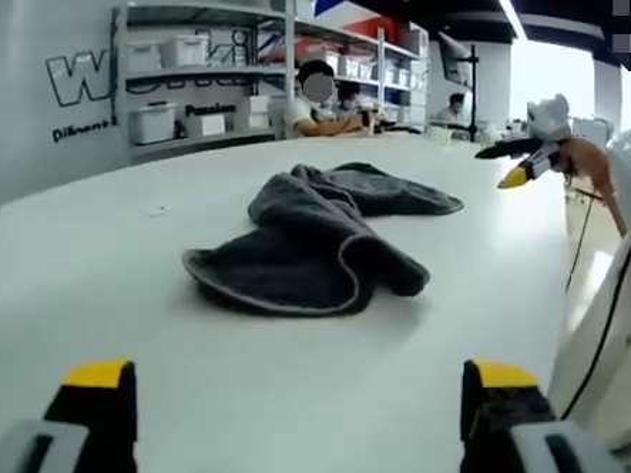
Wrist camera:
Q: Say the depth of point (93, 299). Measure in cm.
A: 26.0 cm
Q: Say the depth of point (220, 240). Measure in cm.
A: 40.5 cm
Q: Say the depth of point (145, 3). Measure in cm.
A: 145.2 cm
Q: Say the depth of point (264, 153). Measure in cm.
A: 107.9 cm
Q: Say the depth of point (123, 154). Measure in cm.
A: 199.9 cm
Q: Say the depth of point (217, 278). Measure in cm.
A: 28.1 cm
